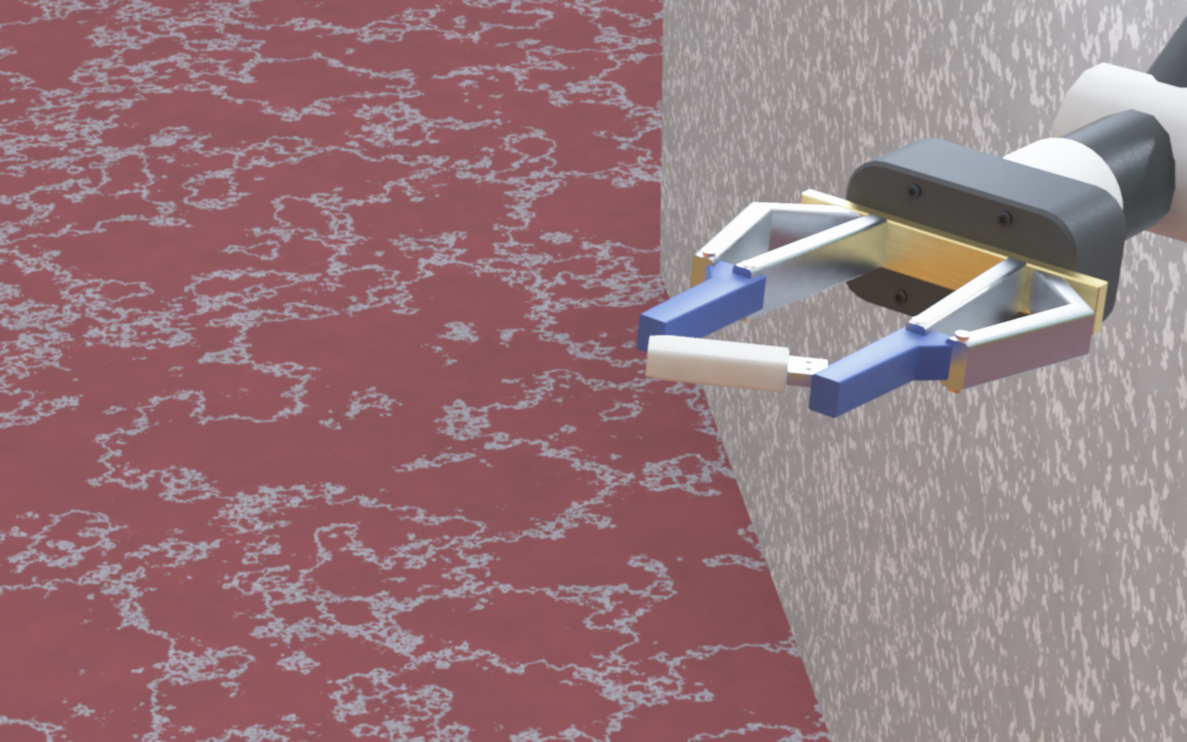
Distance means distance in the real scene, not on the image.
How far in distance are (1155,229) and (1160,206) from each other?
0.026 metres

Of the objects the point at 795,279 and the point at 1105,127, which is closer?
the point at 795,279

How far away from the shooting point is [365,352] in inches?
122.69

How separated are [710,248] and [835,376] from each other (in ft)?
0.322

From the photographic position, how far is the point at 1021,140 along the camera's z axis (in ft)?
5.992

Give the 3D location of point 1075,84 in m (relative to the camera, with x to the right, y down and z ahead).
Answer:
(0.173, -0.103, 1.210)

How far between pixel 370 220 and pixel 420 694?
37.45 inches

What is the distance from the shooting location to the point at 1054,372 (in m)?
1.780

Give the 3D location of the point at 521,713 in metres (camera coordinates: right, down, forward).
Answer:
(-0.054, 0.257, 2.525)

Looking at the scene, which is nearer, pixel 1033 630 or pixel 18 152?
pixel 1033 630

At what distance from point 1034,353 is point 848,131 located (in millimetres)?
1289

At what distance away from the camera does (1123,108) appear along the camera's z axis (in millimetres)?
1194

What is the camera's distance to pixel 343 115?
3684 millimetres

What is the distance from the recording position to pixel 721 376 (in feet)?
3.255

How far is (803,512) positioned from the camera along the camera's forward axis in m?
2.560

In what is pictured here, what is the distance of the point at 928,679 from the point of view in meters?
2.138

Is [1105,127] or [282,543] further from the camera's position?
[282,543]
